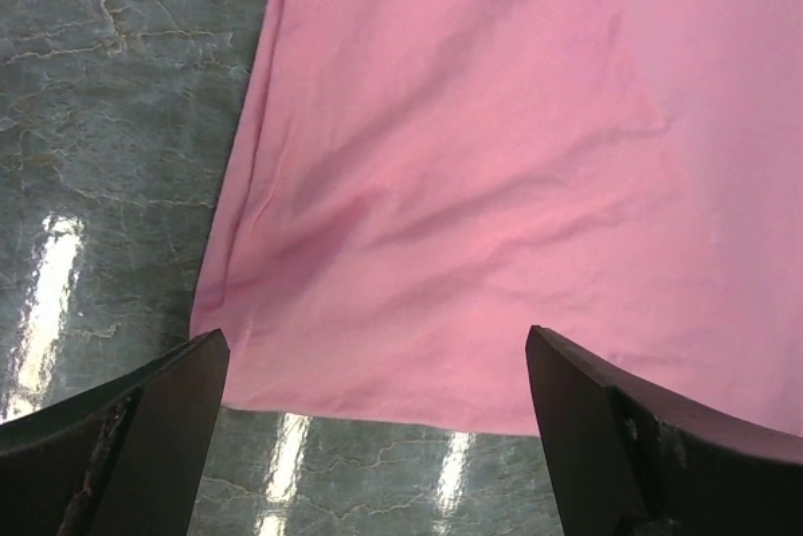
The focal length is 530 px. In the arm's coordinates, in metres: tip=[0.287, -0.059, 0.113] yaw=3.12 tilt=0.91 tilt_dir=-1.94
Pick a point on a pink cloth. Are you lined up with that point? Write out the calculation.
Pink cloth: at (494, 144)
Spot straight below the gripper: (289, 310)
Error right in the image ~ 0.111 m
Error up in the image ~ 0.083 m
Image right, in the arm's axes = (cos(yaw), sin(yaw)) = (cos(3.12), sin(3.12)) = (-1.000, 0.022)
Image up, in the arm's axes = (-sin(yaw), cos(yaw)) = (-0.022, -1.000)
Move = error right * image right + error up * image up = 0.111 * (-1.000, 0.022) + 0.083 * (-0.022, -1.000) = (-0.113, -0.081) m
Goal = tip + move = (0.287, -0.059) + (-0.113, -0.081) = (0.174, -0.140) m
Length of the move = sqrt((-0.113)**2 + (-0.081)**2) = 0.139 m
Lined up (within 0.02 m)? 0.139 >= 0.02, so no
